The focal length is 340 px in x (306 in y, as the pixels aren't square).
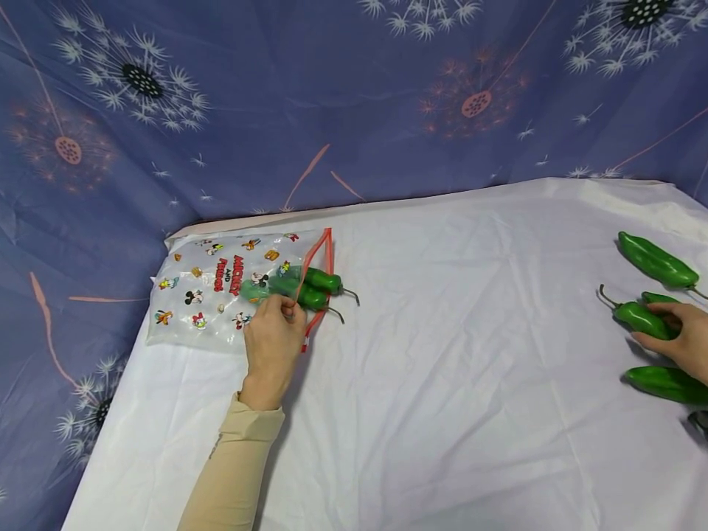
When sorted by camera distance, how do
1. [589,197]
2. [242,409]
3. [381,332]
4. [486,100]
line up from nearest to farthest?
[242,409] → [486,100] → [381,332] → [589,197]

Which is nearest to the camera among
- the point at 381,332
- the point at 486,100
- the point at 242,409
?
the point at 242,409

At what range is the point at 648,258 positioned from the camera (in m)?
0.534

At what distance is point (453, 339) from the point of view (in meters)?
0.522

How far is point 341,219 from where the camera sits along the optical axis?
68.6 cm

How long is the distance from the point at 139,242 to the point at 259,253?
0.234 m

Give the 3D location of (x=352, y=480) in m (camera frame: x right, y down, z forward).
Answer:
(-0.002, 0.304, 0.434)

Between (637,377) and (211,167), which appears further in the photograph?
(211,167)

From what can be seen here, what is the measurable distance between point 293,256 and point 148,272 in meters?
0.298

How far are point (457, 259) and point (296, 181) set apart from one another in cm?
32.0

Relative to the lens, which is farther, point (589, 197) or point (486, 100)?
point (589, 197)

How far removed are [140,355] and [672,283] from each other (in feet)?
2.786

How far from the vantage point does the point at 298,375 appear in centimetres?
51.2

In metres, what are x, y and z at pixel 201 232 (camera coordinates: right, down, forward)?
(-0.311, -0.075, 0.705)

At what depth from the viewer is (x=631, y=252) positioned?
0.555 m

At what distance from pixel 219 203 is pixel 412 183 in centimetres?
37.6

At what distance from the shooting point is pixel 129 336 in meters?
0.598

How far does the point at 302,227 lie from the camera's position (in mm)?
678

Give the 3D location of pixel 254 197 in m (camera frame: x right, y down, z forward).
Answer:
(-0.187, -0.143, 0.650)

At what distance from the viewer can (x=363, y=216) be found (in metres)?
0.687

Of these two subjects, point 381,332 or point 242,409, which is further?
point 381,332

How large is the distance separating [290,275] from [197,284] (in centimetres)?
16.0

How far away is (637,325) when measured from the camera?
469 millimetres
